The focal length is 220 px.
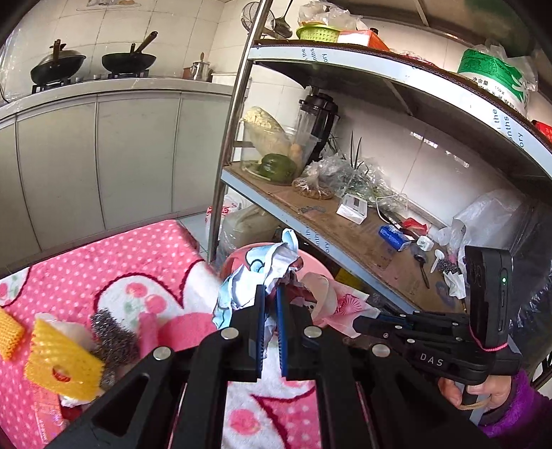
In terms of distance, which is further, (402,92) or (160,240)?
(402,92)

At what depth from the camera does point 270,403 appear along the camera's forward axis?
0.577 ft

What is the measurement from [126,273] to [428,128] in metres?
0.87

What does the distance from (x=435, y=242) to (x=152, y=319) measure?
0.77m

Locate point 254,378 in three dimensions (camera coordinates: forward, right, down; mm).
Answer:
(65, -7, 55)

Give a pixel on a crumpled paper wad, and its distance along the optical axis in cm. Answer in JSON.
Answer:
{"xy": [258, 275], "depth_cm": 12.5}

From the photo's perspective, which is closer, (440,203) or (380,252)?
(380,252)

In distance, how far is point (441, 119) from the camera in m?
0.45

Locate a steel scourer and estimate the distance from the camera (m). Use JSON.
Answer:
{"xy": [112, 343], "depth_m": 0.147}

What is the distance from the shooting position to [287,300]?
0.347ft

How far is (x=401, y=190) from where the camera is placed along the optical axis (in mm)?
678

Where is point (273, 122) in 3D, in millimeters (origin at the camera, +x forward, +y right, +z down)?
(596, -7, -298)

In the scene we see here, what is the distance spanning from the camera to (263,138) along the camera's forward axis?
598mm

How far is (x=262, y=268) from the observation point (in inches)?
5.04

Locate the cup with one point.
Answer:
[326, 293]

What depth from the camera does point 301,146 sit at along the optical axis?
613mm

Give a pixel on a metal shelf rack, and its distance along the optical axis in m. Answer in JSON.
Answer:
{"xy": [344, 229], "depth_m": 0.477}

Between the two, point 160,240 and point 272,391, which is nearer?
point 272,391

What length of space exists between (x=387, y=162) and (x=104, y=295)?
0.84m

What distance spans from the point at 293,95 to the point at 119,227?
1060 millimetres

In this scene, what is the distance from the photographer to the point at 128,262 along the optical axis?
0.28m
